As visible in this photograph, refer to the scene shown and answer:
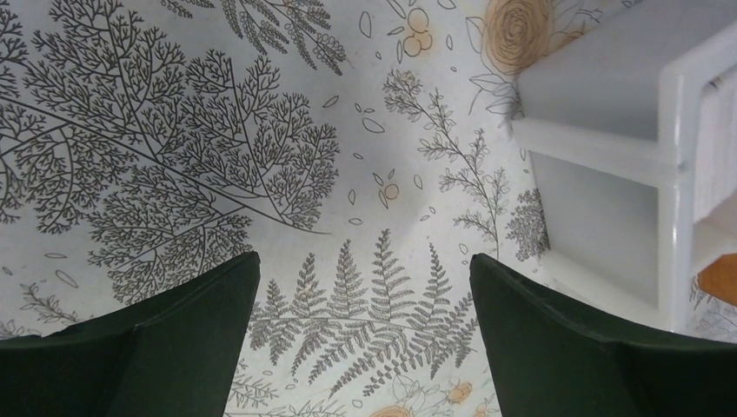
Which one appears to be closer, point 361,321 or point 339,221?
point 339,221

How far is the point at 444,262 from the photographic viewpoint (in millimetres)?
202

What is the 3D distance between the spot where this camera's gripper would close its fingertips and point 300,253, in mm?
34

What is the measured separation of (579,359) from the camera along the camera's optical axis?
73 mm

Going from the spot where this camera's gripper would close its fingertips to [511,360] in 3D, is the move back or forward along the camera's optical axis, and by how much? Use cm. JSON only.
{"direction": "back", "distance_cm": 4.3}

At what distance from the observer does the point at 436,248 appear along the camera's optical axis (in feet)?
0.64

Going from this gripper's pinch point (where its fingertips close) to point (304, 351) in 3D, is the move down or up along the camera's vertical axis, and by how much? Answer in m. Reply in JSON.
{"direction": "down", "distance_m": 0.051}

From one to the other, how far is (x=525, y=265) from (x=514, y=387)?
0.14m

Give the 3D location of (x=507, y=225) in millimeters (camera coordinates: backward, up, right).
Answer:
(-210, -7, 77)

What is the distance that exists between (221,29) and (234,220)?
0.228ft

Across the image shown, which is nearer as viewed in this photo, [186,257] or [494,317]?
[494,317]

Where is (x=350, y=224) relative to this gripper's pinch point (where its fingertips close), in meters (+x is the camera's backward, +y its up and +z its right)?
(-0.022, 0.013, -0.007)

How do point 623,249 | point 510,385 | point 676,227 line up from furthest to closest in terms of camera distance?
point 623,249 → point 676,227 → point 510,385

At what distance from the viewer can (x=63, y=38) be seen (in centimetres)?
11.0

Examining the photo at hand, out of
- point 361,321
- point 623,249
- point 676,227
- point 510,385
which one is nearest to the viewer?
point 510,385

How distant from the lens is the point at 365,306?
0.19 metres

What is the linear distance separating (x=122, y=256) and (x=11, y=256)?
0.03 metres

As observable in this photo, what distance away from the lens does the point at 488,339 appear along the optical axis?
0.410ft

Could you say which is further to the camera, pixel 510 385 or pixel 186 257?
pixel 186 257

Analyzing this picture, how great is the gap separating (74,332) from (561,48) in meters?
0.21

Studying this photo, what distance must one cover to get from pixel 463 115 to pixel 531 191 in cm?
6.7

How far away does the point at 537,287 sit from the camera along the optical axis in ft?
0.34

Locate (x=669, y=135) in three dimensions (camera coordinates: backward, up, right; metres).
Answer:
(-0.114, 0.024, 0.092)

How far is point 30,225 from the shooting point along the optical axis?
0.407 feet

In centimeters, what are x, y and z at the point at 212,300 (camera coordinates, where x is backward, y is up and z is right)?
(-10.5, -2.5, -4.5)

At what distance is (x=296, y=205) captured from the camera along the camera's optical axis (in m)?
0.16

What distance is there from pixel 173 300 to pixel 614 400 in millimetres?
96
